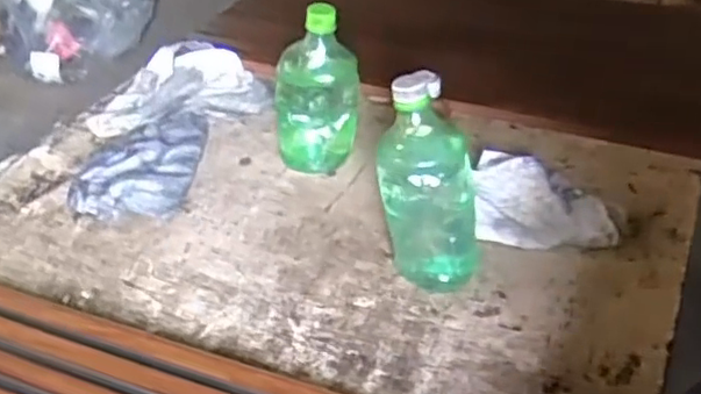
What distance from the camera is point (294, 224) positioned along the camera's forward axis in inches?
30.25

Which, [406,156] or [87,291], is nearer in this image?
[406,156]

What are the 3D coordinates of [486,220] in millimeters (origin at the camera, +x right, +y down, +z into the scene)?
(143, 24, 729)

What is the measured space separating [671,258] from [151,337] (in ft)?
1.67

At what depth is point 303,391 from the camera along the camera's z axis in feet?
1.89

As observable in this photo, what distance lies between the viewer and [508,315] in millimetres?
648

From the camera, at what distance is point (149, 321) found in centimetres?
66.8

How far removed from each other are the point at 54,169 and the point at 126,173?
0.422 feet

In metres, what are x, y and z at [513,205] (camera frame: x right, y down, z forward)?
(0.175, 0.009, 0.748)

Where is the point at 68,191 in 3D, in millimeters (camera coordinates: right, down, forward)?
(-337, -7, 827)

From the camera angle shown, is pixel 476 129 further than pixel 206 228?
Yes

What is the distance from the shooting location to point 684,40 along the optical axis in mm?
1225

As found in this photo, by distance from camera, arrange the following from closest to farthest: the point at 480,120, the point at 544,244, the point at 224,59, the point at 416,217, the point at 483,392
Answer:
the point at 483,392 < the point at 416,217 < the point at 544,244 < the point at 480,120 < the point at 224,59

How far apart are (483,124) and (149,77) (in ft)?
1.58

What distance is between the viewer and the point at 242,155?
0.88 m

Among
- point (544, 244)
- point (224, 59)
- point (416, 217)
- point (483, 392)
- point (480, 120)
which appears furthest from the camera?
point (224, 59)

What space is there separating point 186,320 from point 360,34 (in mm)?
601

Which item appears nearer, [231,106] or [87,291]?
[87,291]

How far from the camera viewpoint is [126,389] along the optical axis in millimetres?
590

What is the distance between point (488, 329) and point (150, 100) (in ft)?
1.92

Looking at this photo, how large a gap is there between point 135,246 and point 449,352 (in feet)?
1.18

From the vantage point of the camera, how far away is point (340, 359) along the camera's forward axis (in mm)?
617

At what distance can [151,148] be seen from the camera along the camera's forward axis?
84.8cm
